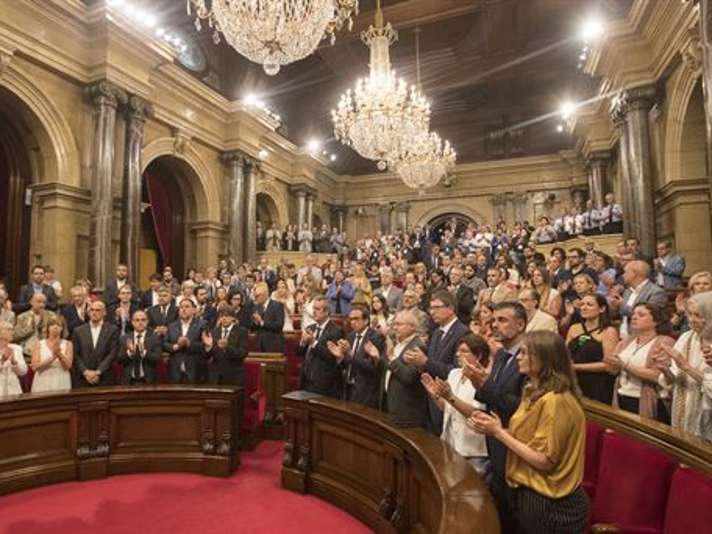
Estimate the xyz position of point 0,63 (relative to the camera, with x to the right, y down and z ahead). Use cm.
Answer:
(-479, -275, 649)

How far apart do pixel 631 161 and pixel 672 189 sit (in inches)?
33.5

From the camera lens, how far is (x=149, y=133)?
30.9 feet

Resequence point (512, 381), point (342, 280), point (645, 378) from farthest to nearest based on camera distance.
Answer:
1. point (342, 280)
2. point (645, 378)
3. point (512, 381)

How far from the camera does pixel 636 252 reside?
17.8 feet

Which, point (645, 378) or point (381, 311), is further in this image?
point (381, 311)

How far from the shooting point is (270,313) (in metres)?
5.56

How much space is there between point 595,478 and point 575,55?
42.5 ft

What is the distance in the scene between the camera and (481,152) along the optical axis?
17252 millimetres

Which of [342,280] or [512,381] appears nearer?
[512,381]

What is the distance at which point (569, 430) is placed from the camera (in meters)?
1.82

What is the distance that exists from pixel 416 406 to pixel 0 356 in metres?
3.05

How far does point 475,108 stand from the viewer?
16418 millimetres

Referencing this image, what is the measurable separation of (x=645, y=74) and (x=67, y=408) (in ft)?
30.7

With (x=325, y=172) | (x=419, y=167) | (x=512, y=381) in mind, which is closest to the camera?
(x=512, y=381)

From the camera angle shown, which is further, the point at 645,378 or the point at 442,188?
the point at 442,188

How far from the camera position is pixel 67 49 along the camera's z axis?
747 cm

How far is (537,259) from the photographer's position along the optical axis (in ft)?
25.8

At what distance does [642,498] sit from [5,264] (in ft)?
27.8

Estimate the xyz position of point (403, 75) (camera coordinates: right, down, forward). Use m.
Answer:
(1.28, -5.27, 14.23)

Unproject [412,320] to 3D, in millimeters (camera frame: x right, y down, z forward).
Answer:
(351, 339, 3252)

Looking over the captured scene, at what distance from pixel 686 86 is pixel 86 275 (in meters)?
9.26

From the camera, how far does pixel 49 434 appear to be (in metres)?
3.65
